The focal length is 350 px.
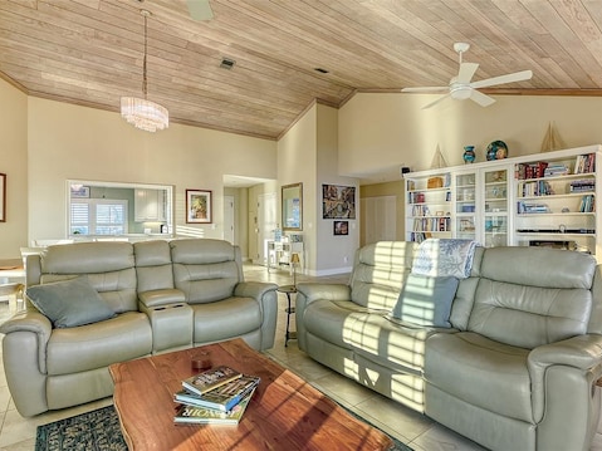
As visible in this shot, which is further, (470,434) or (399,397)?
(399,397)

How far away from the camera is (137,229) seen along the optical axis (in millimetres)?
8039

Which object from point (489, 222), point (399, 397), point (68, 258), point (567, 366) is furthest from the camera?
point (489, 222)

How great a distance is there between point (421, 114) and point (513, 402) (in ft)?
17.5

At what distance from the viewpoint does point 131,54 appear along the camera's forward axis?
5.48 metres

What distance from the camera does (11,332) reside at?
2218mm

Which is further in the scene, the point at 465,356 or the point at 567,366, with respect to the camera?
the point at 465,356

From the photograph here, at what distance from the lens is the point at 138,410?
152 cm

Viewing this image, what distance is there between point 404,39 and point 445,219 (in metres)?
2.88

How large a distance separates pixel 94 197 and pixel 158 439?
709 cm

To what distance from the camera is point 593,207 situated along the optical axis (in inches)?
159

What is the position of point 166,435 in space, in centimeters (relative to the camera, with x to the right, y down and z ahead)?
(-50, 78, 134)

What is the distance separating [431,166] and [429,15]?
9.93 feet

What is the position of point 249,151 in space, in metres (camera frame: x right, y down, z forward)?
(-1.22, -1.79, 8.56)

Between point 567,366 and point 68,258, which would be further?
point 68,258

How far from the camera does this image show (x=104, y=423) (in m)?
2.20

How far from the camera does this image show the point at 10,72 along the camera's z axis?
223 inches

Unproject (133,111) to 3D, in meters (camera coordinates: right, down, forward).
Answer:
(-1.89, -1.30, 4.11)

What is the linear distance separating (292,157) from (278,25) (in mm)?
4102

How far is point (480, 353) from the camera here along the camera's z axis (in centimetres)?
187

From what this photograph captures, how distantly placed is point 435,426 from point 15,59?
7.01 meters

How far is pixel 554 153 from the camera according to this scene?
13.9 feet

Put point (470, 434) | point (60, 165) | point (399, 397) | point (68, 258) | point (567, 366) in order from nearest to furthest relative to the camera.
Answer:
point (567, 366) < point (470, 434) < point (399, 397) < point (68, 258) < point (60, 165)
